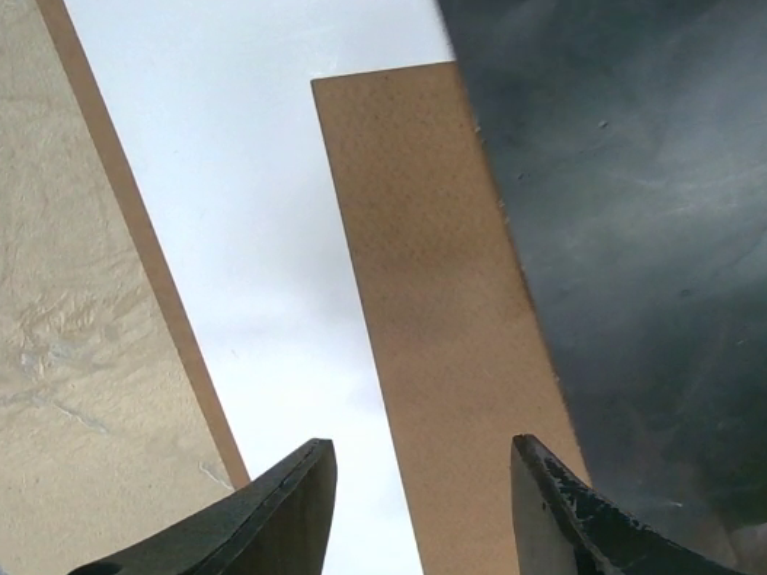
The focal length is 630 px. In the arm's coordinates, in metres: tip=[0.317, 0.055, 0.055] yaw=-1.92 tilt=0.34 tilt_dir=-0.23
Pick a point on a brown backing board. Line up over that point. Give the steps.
Brown backing board: pixel (466, 373)
Where the gripper would land: (434, 360)
Error right in the image ≈ 0.009 m
Error up in the image ≈ -0.005 m
Image right, in the arm's axes = (cos(yaw), sin(yaw)) = (cos(-1.92), sin(-1.92)) = (-0.342, -0.940)
Image up, in the arm's axes = (-sin(yaw), cos(yaw)) = (0.940, -0.342)
Move = error right × image right + error up × image up = 0.009 × (-0.342, -0.940) + (-0.005) × (0.940, -0.342) = (-0.008, -0.007) m
Target = tip + move = (0.317, 0.055) + (-0.008, -0.007) = (0.309, 0.048) m
Distance to move = √((-0.008)² + (-0.007)²) = 0.011 m
Lined up to begin with (within 0.02 m)? 0.011 < 0.02, so yes
